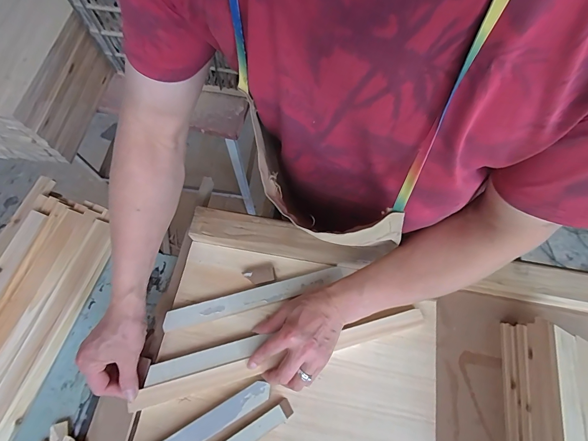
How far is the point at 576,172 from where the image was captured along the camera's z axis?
0.788 ft

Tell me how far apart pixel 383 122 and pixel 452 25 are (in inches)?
2.95

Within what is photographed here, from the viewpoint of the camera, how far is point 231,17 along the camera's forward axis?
0.811 feet

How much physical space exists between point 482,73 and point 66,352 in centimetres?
67.0

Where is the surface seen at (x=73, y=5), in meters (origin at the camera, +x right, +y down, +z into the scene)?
(-0.466, -0.456, 0.691)

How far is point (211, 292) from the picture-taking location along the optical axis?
53.6 centimetres

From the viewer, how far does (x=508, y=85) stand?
19.0 cm

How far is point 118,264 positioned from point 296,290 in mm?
261

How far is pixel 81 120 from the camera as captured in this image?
0.782 m

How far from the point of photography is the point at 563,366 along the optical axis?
0.418m

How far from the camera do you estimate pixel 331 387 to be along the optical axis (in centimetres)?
48.9

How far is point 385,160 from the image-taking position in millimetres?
276

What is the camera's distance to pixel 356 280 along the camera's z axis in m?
0.452

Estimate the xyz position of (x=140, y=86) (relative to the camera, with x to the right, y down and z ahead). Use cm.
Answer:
(-16.7, -14.6, 35.5)

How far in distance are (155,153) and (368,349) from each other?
0.422 m

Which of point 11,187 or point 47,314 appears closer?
point 47,314

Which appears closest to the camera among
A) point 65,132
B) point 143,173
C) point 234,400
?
point 143,173

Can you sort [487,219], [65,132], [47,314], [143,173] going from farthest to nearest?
[65,132] → [47,314] → [143,173] → [487,219]

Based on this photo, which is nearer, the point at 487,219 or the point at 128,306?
the point at 487,219

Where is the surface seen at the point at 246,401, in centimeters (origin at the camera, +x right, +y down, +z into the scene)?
(-6.8, 26.0, 46.8)

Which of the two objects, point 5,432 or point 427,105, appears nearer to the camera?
point 427,105

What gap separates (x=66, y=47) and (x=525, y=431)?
1.081m

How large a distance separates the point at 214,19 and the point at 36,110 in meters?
0.611
